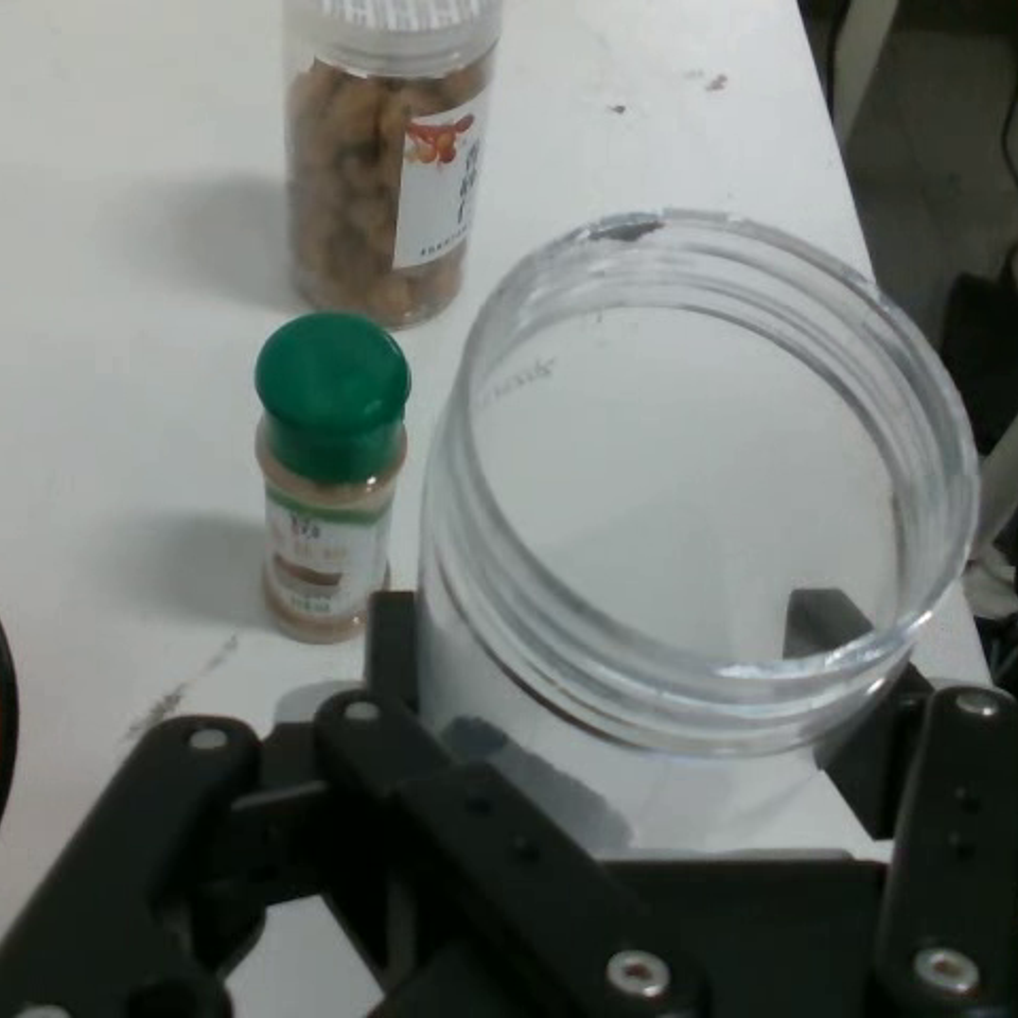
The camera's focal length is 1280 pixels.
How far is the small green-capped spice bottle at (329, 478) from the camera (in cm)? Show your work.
True span ≈ 3.1 cm
Edges: (266, 478), (395, 478)
Span in pixels = 395 − 266 = 129 px
Distance from the camera = focal length × true span ÷ span in pixels = 1280 × 3.1 ÷ 129 = 30.8 cm
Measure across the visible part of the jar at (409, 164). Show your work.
True span ≈ 6.0 cm
Edges: (289, 164), (480, 164)
Span in pixels = 480 − 289 = 191 px
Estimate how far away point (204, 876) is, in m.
0.13
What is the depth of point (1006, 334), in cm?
116.4
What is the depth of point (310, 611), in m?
0.35
